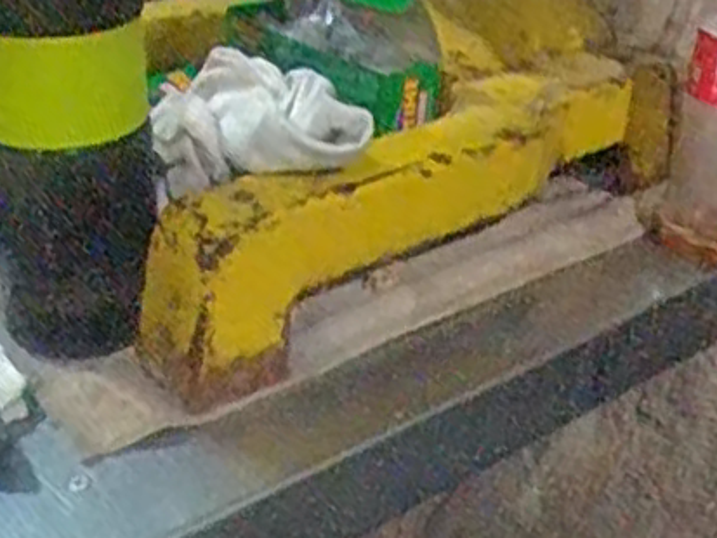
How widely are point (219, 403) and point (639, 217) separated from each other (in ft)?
0.95

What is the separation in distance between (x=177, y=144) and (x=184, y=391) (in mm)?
114

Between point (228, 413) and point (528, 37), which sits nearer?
point (228, 413)

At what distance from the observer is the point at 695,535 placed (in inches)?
30.23

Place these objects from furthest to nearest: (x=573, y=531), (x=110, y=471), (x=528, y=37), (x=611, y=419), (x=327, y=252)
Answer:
(x=573, y=531) → (x=611, y=419) → (x=528, y=37) → (x=327, y=252) → (x=110, y=471)

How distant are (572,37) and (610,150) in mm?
74

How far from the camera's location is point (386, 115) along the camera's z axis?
0.56 m

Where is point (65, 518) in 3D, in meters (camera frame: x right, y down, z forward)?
(-0.109, 0.092, 0.376)

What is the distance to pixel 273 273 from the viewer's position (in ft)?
1.42

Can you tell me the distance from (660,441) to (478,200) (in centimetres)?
33.9

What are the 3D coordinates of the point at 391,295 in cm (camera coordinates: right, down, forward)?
(1.7, 1.4, 52.4)

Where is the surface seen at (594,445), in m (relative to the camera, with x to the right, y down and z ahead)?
(0.188, 0.140, 0.826)

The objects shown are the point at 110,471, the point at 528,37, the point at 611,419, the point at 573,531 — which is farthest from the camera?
the point at 573,531

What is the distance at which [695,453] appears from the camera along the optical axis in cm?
73.8

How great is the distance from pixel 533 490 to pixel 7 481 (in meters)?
0.59

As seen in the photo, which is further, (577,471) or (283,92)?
(577,471)

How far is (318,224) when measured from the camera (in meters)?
0.44

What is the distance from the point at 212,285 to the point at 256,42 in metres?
0.26

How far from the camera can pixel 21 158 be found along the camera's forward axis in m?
0.42

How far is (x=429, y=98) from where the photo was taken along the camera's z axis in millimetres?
565

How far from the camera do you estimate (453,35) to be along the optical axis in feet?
1.89

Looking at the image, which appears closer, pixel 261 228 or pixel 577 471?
pixel 261 228

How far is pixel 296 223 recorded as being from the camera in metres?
0.43
